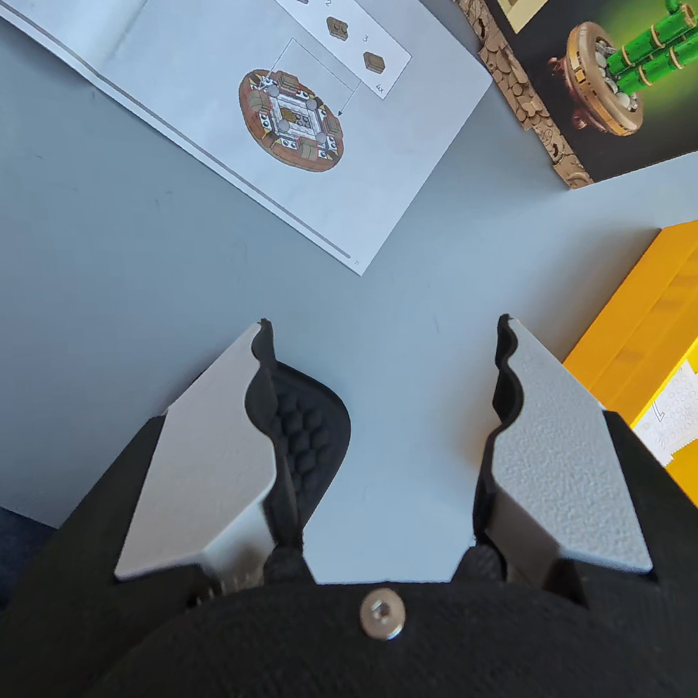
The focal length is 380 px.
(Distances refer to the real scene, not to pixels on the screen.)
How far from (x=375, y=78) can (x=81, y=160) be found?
19.5 centimetres

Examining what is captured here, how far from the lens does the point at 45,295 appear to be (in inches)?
10.51

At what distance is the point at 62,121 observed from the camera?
0.249 metres

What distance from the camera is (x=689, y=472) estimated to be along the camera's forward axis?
0.346 metres

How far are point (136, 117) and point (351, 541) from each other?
0.348 meters

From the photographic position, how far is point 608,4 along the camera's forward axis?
0.181m

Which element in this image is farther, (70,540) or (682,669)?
(70,540)

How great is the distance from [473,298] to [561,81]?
0.504 feet

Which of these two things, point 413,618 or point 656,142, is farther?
point 656,142

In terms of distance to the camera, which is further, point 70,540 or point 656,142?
point 656,142

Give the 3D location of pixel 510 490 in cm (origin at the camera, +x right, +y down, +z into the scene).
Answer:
(3.1, 2.6, 6.7)

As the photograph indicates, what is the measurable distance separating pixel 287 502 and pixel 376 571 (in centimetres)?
31.6

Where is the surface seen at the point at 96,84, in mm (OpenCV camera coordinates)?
(-147, -158, 245)

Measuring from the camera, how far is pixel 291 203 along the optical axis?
272 millimetres

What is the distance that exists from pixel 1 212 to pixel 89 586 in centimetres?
28.2

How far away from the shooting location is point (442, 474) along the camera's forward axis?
0.331 metres

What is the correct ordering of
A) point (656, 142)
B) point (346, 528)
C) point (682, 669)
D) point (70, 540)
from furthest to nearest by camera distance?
point (346, 528) > point (656, 142) > point (70, 540) > point (682, 669)

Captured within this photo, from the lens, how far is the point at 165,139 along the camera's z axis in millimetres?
257

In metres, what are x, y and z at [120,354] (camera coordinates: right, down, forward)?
(-0.153, 0.004, 0.279)

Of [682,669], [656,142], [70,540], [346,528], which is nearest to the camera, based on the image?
[682,669]

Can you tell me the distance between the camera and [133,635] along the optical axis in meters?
0.055

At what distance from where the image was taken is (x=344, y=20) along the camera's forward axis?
0.254 m

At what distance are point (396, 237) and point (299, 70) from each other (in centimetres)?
12.4
